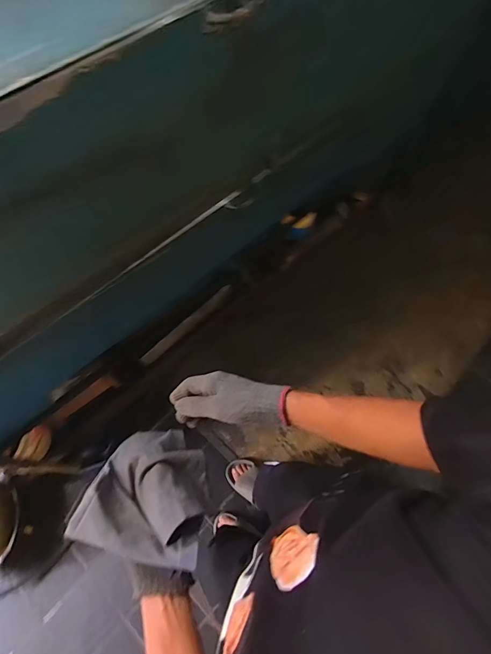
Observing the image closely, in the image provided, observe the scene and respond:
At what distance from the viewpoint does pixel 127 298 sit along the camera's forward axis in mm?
1297

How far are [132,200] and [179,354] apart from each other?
83.0cm

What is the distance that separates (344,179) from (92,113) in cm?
124.4

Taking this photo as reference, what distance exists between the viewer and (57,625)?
1.220 m

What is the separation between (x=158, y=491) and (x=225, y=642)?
19.9cm

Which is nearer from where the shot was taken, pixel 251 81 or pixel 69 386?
pixel 251 81

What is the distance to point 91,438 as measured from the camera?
133.4 centimetres

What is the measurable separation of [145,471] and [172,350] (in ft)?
3.109

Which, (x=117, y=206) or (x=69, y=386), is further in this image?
(x=69, y=386)

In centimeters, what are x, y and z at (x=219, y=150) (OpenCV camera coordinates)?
(-5.1, -34.6, 68.4)

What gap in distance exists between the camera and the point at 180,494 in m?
0.489

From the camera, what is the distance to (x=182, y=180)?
2.346 feet

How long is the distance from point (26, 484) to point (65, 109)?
1315 millimetres

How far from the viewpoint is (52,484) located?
1397 millimetres

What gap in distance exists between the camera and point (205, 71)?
0.608 metres

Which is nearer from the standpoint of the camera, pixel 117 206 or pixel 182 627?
pixel 182 627

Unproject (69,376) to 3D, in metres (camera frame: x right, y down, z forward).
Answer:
(-0.595, 0.166, 1.180)

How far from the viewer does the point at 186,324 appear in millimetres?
1439

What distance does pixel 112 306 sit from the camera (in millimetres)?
1265

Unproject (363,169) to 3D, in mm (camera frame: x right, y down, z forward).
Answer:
(515, -689, 1523)

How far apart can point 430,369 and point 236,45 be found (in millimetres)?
1396

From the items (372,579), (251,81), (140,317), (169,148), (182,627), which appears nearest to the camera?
(372,579)

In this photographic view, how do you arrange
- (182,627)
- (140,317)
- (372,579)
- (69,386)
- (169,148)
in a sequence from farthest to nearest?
(140,317)
(69,386)
(169,148)
(182,627)
(372,579)
